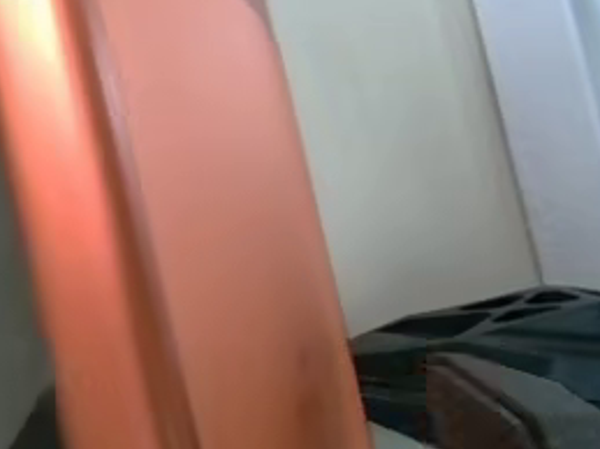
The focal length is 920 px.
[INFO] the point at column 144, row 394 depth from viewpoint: 2.4 inches
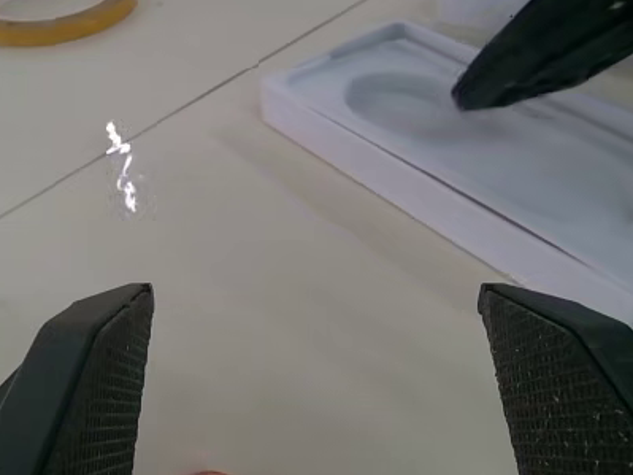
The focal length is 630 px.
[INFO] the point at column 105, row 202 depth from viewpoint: 9.5 inches
